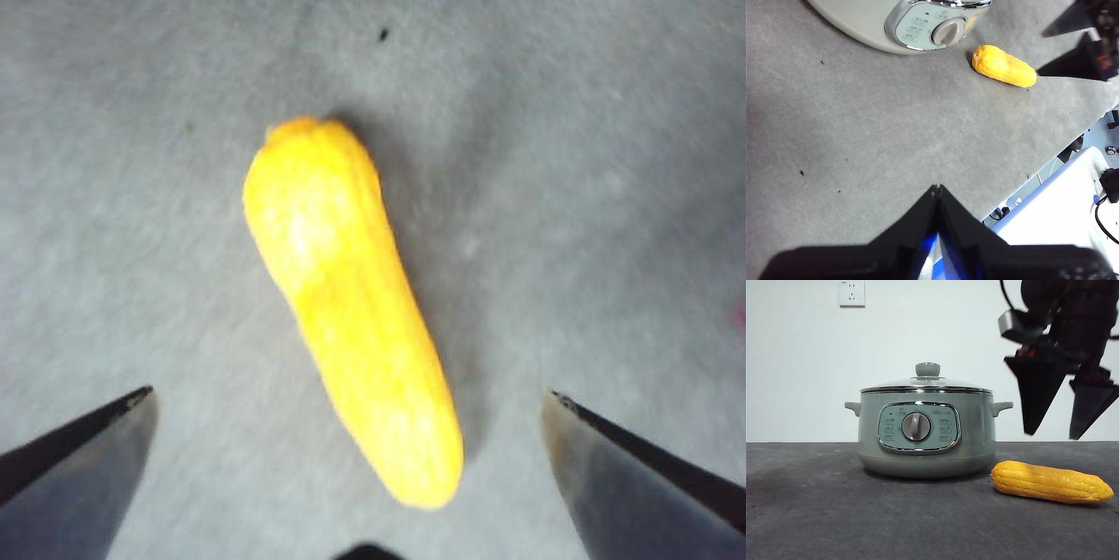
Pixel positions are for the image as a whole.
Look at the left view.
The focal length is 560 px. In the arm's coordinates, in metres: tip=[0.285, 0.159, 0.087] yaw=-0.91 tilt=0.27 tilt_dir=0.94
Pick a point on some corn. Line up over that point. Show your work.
Corn: at (351, 321)
Where the gripper would land: (368, 363)
Error right in the picture ≈ -0.005 m
Error up in the picture ≈ 0.013 m
Picture right, in the arm's axes = (cos(yaw), sin(yaw)) = (cos(-0.91), sin(-0.91)) = (0.614, -0.790)
Picture up, in the arm's axes = (-sin(yaw), cos(yaw)) = (0.790, 0.614)
Move = error right · picture right + error up · picture up = -0.005 · (0.614, -0.790) + 0.013 · (0.790, 0.614) = (0.007, 0.012) m
Goal = tip + move = (0.285, 0.159) + (0.007, 0.012) = (0.292, 0.171) m
Distance to move = √(0.007² + 0.012²) = 0.014 m
Lined up before moving (within 0.02 m)? 0.014 < 0.02, so yes
